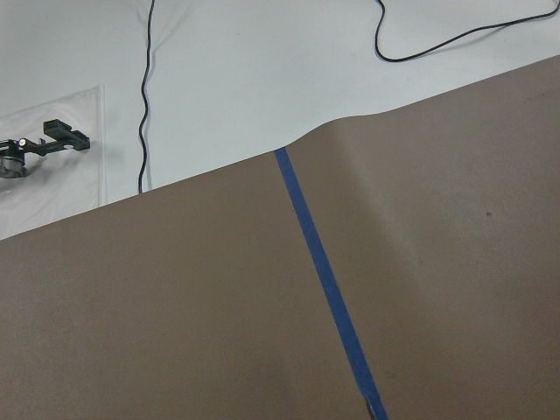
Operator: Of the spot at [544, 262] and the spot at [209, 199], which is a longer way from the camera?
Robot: The spot at [209, 199].
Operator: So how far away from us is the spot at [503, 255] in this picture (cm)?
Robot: Approx. 26.8 cm.
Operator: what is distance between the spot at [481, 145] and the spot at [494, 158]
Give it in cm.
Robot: Approx. 1.5 cm.
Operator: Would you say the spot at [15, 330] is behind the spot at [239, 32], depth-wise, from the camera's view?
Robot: No.
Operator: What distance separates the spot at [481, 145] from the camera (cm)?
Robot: Approx. 31.3 cm.
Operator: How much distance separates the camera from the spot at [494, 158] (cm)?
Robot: Approx. 30.5 cm.
